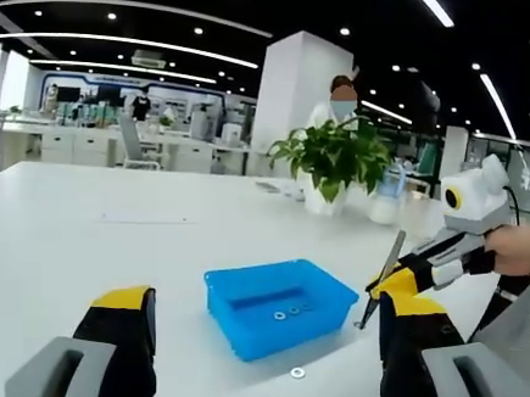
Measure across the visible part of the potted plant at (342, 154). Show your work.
Actual span ≈ 31.0 cm
Opposite edges: (299, 181), (378, 134)
Apparent span = √((378 - 299)² + (181 - 134)²) = 92 px
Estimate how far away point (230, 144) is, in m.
3.65
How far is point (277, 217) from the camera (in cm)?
74.4
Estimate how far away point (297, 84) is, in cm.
314.0
